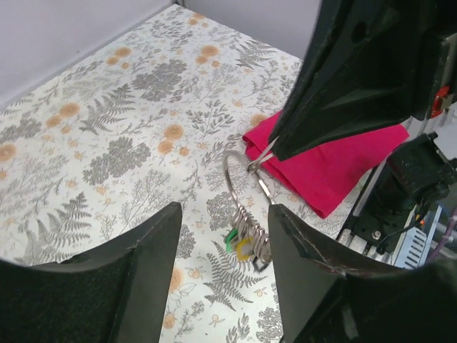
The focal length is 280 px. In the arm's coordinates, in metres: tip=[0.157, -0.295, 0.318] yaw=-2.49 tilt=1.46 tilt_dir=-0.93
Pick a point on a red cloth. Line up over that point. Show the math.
Red cloth: pixel (323, 174)
Where the gripper would land: (213, 302)
Error right in the image ≈ 0.192 m
Error up in the image ≈ 0.211 m
Image right, in the arm's axes = (cos(yaw), sin(yaw)) = (cos(-2.49), sin(-2.49)) = (-0.795, -0.606)
Image up, in the arm's axes = (-sin(yaw), cos(yaw)) = (0.606, -0.795)
Move = error right * image right + error up * image up = 0.192 * (-0.795, -0.606) + 0.211 * (0.606, -0.795) = (-0.025, -0.284) m
New position = tip + move = (0.157, -0.295) + (-0.025, -0.284) = (0.132, -0.579) m
Distance to move = sqrt((-0.025)^2 + (-0.284)^2) = 0.285 m
Lined up to begin with (within 0.02 m)? 0.285 >= 0.02, so no
